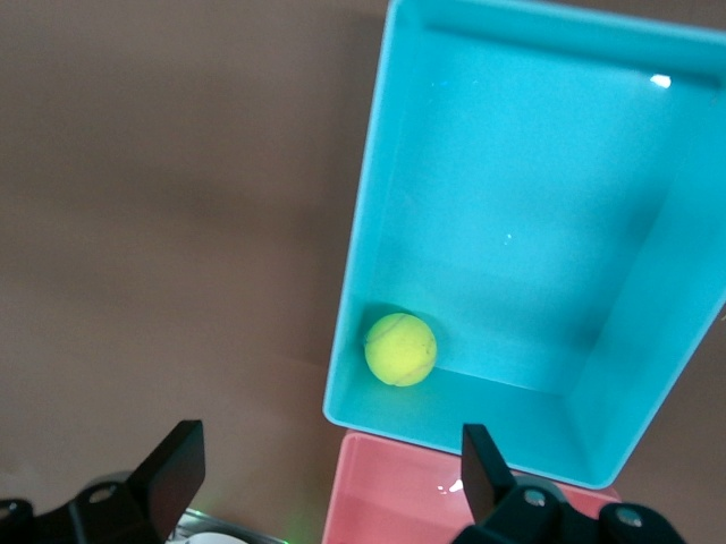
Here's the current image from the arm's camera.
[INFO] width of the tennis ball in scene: 2.4 inches
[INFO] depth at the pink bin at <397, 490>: 20.4 inches
